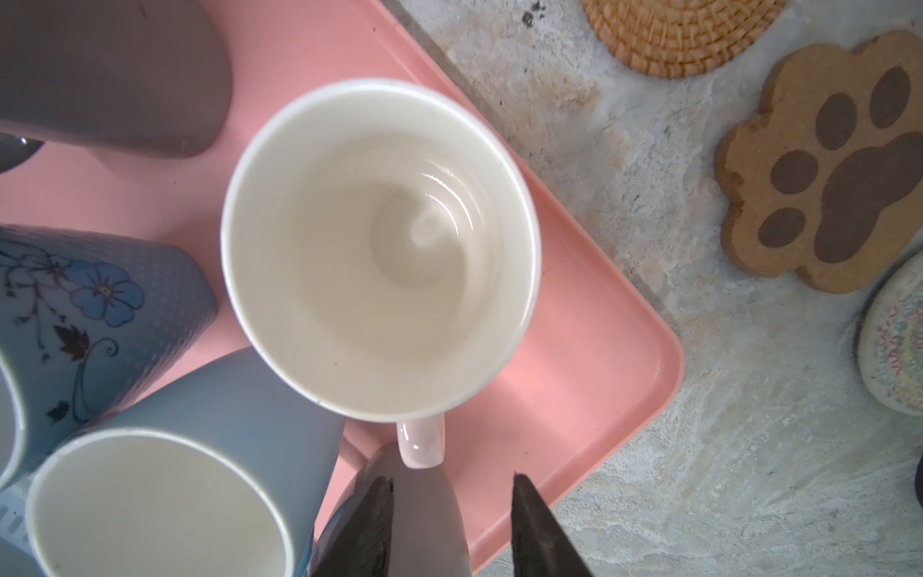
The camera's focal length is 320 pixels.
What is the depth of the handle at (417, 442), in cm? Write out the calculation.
Actual size: about 1.6 cm
Edges: (398, 445), (444, 440)
Apparent size = sqrt((444 - 398)^2 + (445 - 440)^2) = 46 px
Depth = focal length * actual size / apparent size = 320 * 1.6 / 46 = 11.1 cm
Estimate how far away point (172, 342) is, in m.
0.151
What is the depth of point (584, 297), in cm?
19.5
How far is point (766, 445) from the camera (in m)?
0.224
